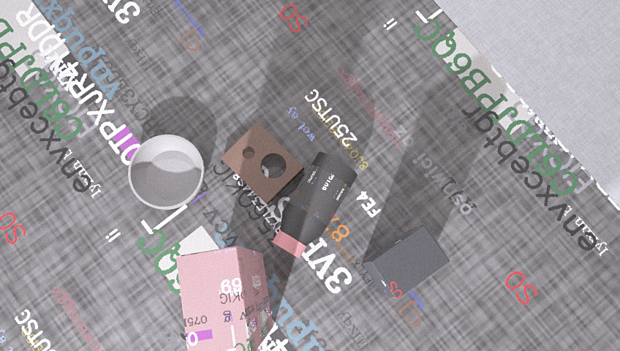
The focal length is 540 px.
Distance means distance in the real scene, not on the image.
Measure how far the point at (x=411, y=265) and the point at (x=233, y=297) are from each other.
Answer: roughly 0.157 metres
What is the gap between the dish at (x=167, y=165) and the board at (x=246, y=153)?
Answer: roughly 0.017 metres
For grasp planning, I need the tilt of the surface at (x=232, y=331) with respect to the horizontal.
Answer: roughly 0°
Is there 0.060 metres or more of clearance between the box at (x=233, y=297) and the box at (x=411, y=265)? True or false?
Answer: true
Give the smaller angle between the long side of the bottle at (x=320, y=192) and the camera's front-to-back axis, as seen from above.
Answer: roughly 34°
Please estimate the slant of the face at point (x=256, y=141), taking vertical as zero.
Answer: roughly 90°
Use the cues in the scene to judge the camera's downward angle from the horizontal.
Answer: roughly 80°
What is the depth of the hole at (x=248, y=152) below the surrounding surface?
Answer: roughly 0.005 metres
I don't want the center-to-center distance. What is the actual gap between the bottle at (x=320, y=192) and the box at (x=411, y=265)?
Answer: roughly 0.046 metres
